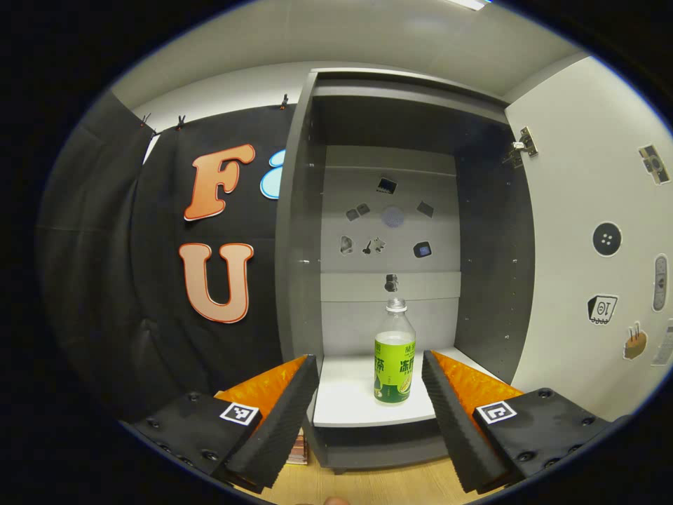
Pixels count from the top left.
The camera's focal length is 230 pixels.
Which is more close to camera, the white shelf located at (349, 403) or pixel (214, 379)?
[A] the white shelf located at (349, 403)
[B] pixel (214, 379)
A
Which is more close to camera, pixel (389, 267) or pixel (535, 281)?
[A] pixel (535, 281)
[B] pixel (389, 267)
A
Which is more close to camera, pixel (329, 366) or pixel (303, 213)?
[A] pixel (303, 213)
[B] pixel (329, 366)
A
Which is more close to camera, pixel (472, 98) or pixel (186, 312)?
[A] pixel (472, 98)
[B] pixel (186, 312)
A
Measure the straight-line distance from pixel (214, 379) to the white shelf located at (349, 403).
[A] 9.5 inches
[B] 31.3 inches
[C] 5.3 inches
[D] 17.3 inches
B
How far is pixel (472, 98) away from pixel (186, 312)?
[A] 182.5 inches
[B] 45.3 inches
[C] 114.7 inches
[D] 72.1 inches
B
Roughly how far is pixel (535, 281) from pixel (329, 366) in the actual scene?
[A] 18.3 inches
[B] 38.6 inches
A
